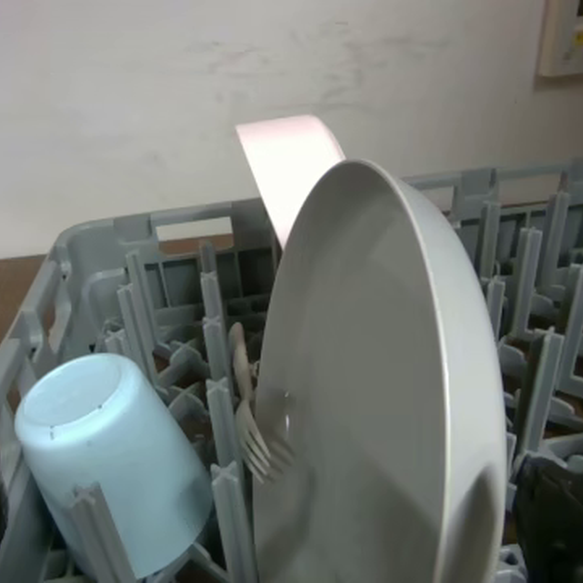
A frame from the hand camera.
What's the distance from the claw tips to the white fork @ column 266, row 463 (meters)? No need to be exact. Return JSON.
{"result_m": 0.17}

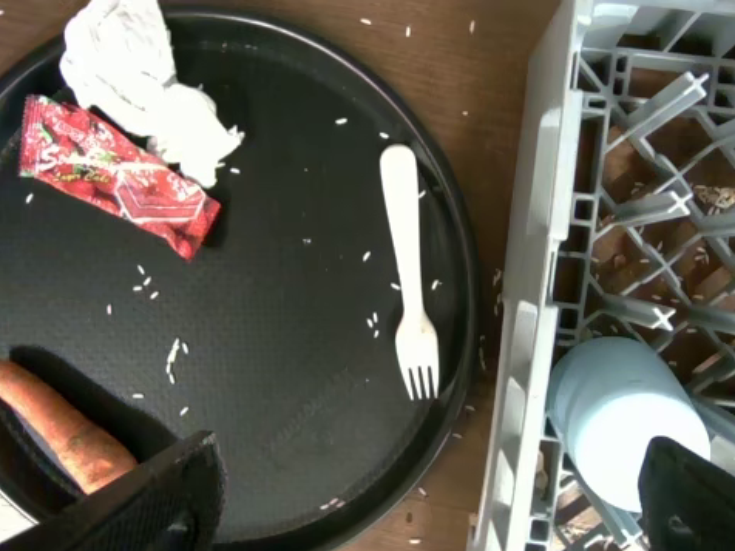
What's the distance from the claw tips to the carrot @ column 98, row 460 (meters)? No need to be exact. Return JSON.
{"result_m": 0.31}

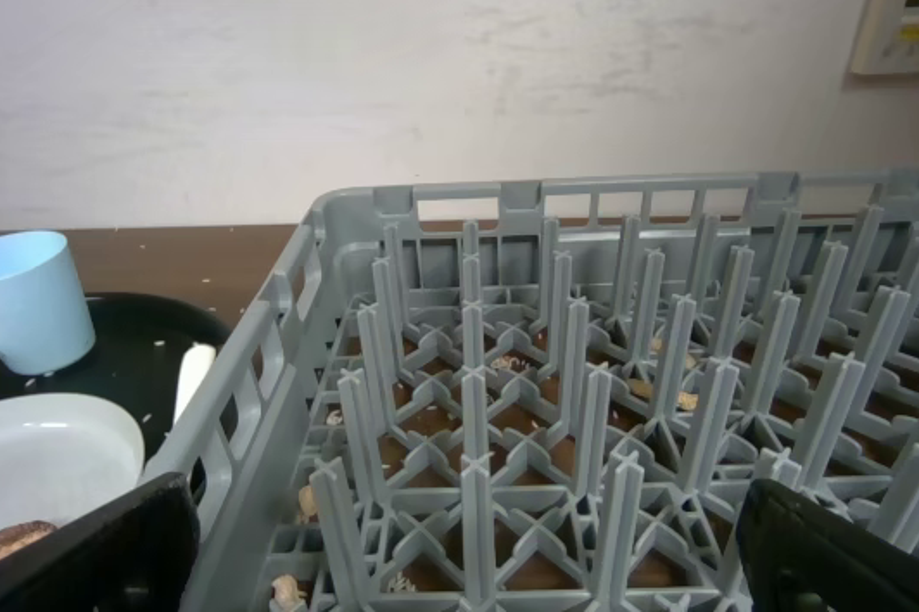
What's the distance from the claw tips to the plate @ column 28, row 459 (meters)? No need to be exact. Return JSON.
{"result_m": 0.34}

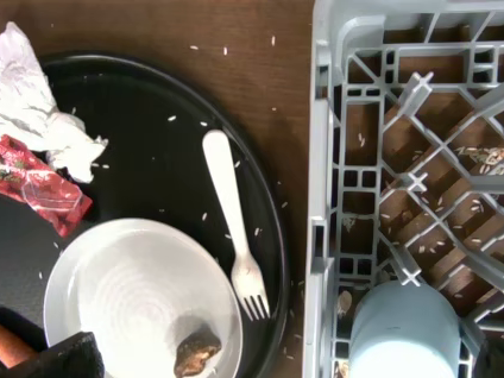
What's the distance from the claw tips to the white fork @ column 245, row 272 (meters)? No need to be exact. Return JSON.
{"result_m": 0.22}

